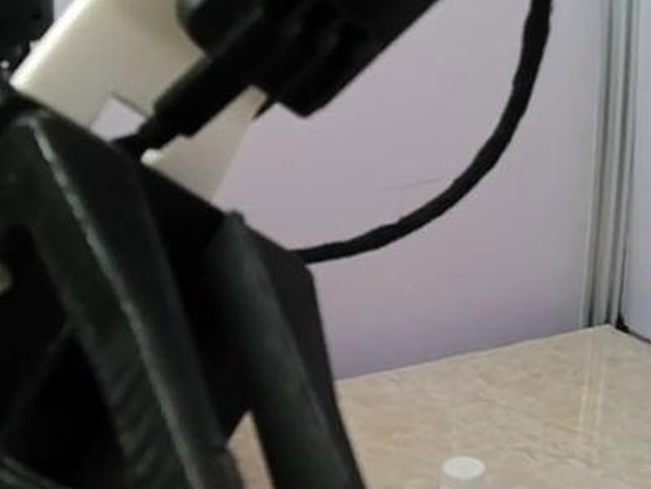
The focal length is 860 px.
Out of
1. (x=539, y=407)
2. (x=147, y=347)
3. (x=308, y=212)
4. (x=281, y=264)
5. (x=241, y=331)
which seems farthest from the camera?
(x=308, y=212)

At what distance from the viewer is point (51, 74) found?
0.517 ft

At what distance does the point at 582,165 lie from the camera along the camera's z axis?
95.8 centimetres

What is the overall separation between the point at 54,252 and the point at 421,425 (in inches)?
25.66

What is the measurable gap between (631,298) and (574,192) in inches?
5.77

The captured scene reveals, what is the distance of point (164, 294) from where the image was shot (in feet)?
0.389

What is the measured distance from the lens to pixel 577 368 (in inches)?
33.28

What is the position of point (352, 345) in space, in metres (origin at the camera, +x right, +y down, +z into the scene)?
(0.028, 0.105, 0.886)

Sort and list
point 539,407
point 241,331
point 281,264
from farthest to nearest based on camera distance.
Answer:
1. point 539,407
2. point 281,264
3. point 241,331

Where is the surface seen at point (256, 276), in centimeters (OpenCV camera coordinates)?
(-1.2, 0.5, 14.6)

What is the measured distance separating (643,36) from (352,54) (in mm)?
837

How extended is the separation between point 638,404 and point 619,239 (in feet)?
0.863

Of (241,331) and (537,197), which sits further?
(537,197)

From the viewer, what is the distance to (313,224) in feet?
2.729

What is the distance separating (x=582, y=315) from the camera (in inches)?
40.13

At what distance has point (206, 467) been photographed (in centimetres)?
10.0

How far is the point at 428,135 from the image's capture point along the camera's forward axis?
2.826 ft

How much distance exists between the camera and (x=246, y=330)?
0.138 metres

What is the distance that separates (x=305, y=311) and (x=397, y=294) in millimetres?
748

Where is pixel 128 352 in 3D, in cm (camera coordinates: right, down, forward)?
(-2.6, 1.4, 10.9)

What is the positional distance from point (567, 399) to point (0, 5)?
0.692m

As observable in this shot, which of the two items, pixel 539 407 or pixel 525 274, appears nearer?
pixel 539 407

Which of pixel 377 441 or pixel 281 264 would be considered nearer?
pixel 281 264
